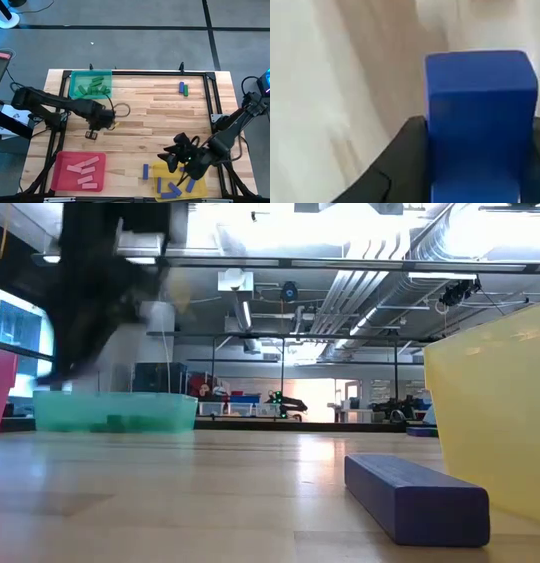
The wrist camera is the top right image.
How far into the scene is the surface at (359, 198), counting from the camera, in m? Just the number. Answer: 0.066
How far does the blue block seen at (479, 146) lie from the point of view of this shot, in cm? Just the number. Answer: 8.5
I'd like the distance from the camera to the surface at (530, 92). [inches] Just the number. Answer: 3.0
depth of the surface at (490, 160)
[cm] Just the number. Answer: 9.0
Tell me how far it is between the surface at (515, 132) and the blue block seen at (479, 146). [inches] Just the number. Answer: 0.3
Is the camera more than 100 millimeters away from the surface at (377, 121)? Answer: yes
